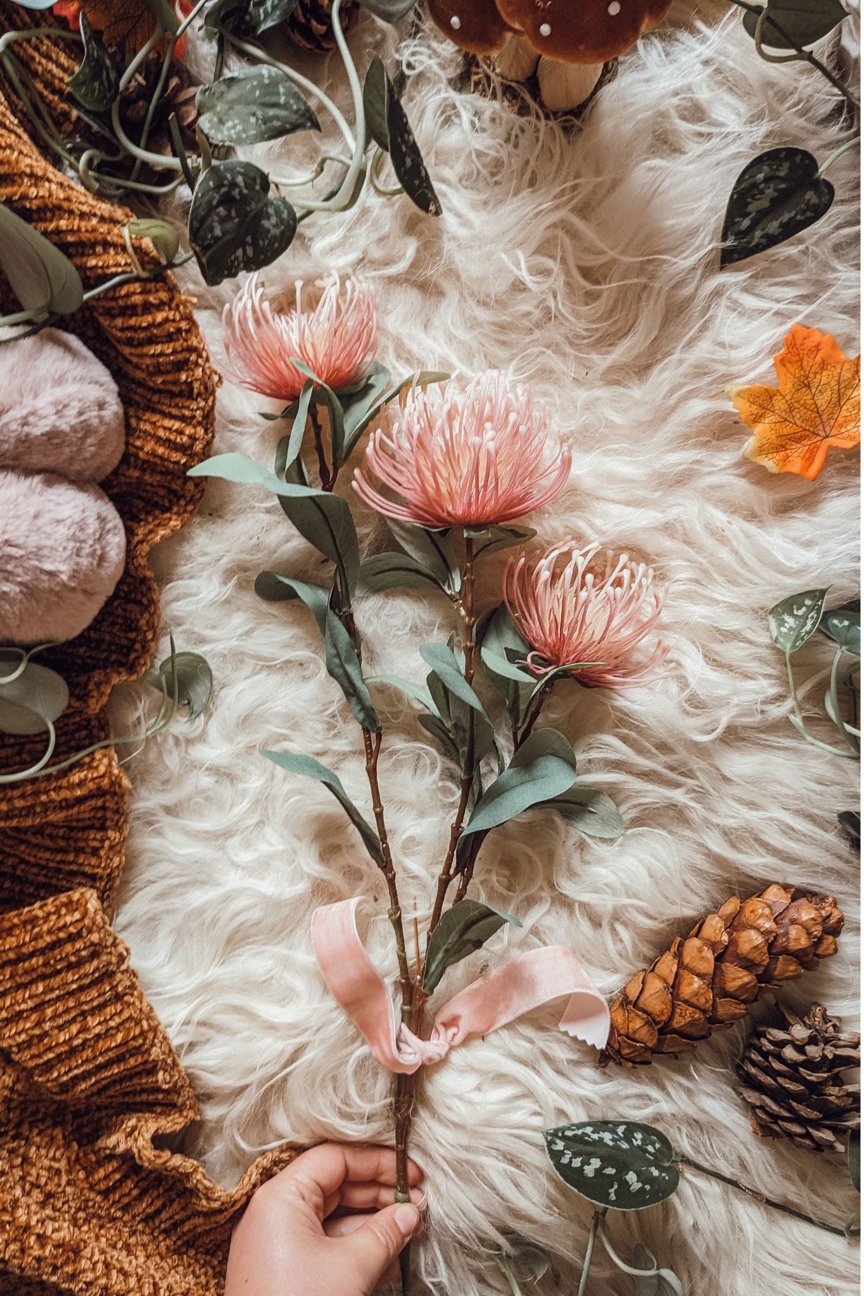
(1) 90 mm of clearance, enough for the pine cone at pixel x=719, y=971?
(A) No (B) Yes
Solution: (B)
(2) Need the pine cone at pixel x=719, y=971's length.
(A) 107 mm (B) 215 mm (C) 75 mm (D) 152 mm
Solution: (D)
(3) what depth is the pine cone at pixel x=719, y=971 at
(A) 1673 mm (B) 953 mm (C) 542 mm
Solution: (C)
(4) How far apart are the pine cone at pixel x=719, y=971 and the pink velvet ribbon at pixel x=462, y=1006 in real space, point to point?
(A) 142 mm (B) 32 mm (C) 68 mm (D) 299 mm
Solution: (A)
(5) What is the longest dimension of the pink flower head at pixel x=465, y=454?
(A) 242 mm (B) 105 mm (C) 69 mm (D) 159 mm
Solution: (B)
